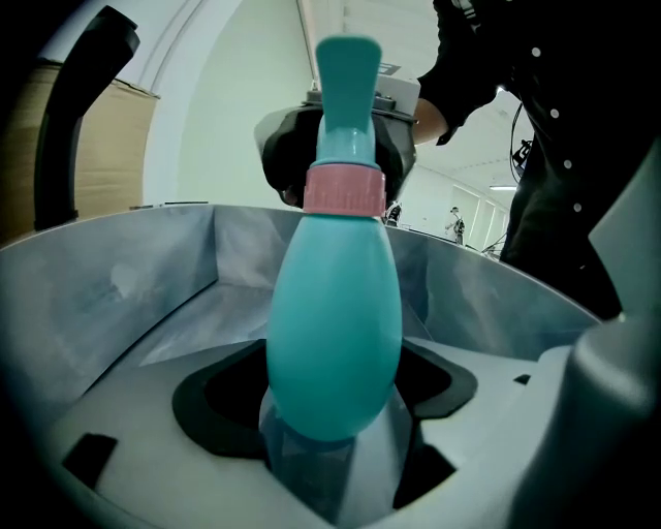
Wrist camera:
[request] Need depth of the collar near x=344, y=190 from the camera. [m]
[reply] 0.074 m
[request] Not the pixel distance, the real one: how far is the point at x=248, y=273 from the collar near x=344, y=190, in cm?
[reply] 23.1 cm
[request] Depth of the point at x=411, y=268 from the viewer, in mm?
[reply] 240 mm
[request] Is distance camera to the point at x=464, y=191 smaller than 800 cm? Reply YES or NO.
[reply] YES
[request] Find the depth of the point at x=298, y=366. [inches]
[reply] 2.9 in
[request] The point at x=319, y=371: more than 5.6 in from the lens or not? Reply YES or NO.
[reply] NO
